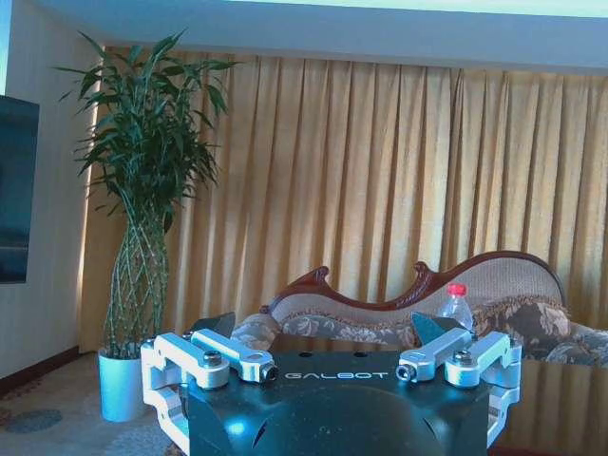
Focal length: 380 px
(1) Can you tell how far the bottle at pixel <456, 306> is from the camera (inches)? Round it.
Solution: About 27 inches
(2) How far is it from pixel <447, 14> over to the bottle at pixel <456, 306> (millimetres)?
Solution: About 1820 millimetres
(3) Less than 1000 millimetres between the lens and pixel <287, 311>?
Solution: No
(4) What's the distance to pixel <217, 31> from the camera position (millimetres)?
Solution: About 2354 millimetres
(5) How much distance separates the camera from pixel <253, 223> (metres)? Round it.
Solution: About 2.77 metres
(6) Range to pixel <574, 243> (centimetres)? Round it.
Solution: About 265 centimetres
